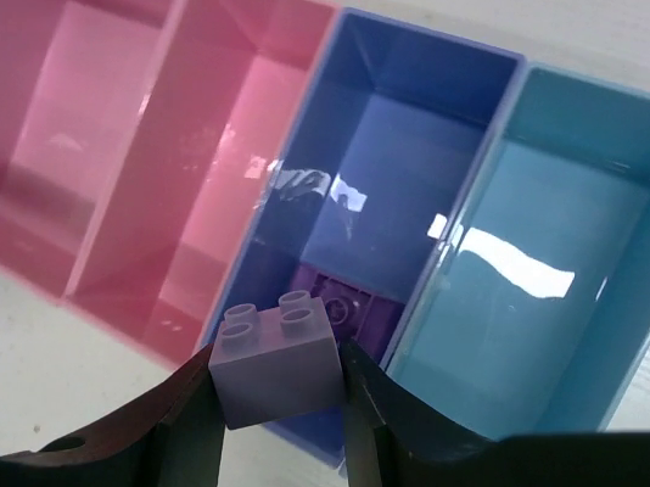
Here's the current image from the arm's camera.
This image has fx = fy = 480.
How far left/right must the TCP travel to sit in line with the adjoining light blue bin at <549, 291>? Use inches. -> right by 4.9 inches
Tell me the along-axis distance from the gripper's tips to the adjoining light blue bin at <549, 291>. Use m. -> ~0.063 meters
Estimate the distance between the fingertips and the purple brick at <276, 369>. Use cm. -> ~3.2 centimeters
